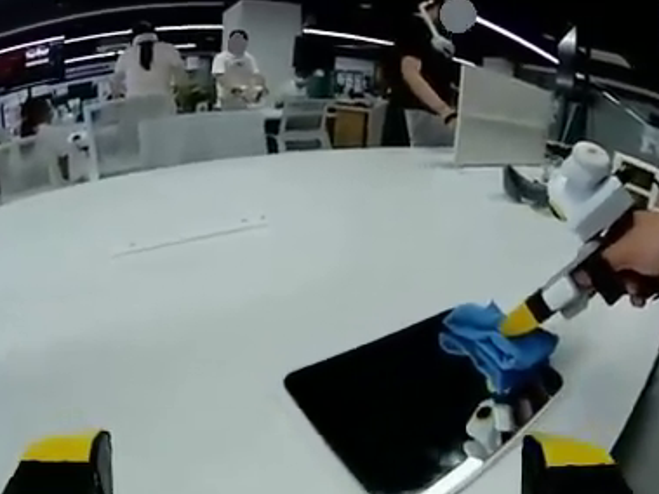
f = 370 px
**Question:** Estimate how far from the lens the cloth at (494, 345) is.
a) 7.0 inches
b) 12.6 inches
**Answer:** b)

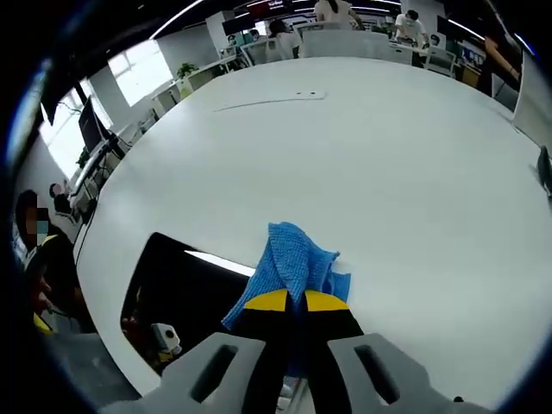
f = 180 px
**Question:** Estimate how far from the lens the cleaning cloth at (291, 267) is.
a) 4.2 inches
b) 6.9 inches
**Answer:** a)

